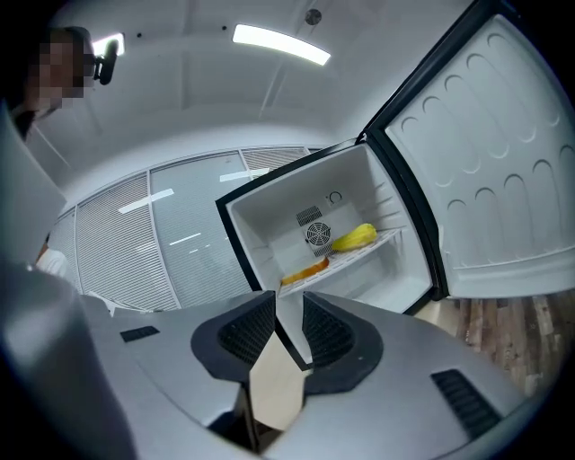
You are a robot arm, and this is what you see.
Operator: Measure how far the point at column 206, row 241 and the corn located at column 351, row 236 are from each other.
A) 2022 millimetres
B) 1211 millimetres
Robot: B) 1211 millimetres
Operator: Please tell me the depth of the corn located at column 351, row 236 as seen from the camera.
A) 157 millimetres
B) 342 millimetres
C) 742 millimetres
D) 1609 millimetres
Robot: B) 342 millimetres
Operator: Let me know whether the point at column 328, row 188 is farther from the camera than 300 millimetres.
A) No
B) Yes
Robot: B) Yes
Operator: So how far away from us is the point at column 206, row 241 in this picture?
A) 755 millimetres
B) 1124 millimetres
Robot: B) 1124 millimetres
